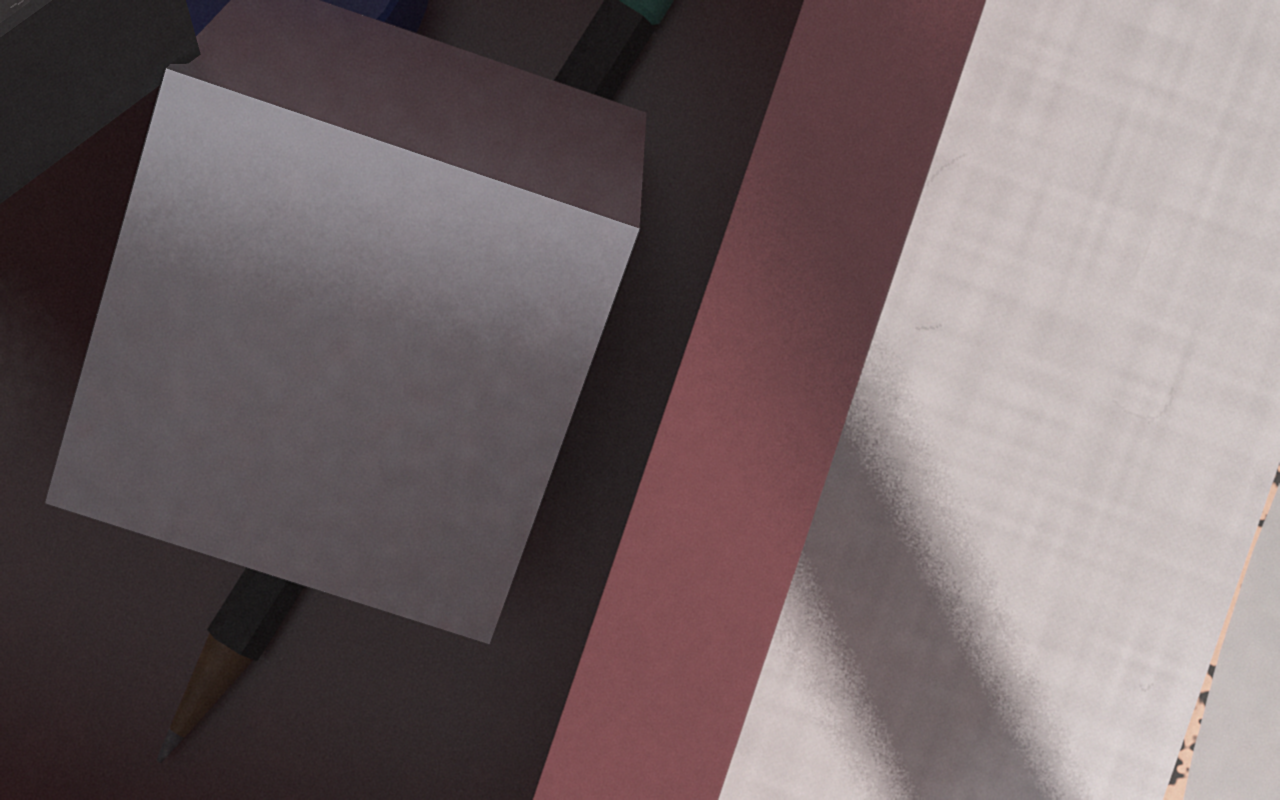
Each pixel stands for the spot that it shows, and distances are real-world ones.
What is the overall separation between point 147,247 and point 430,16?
82 mm

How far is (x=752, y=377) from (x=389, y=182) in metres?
0.11

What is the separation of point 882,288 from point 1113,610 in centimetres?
17.9

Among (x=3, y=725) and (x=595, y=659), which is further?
(x=3, y=725)

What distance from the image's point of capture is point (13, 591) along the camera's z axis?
31.6cm

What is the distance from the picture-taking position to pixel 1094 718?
1.042 feet

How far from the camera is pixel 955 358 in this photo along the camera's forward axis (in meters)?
0.32

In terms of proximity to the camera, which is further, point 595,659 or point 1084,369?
point 1084,369

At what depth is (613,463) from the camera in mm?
317

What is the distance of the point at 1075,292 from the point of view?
0.32 meters

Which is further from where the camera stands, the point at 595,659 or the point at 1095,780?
the point at 1095,780

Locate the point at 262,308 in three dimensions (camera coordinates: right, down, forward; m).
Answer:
(-0.041, -0.010, 0.253)

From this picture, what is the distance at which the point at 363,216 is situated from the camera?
24.9 cm

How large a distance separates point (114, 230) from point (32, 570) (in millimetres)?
47

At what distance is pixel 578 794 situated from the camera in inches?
5.85

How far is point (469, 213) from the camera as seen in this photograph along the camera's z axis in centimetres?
24.9

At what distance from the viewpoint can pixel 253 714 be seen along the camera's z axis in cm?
31.5

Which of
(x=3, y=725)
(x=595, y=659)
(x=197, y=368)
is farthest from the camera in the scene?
(x=3, y=725)

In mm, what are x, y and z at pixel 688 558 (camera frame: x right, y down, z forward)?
(3, 10, 149)

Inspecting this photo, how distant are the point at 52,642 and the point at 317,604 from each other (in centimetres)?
3.6

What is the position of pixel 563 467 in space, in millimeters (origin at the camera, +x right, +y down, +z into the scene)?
(-10, 9, 317)

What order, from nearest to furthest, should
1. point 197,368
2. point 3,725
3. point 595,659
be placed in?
point 595,659 < point 197,368 < point 3,725
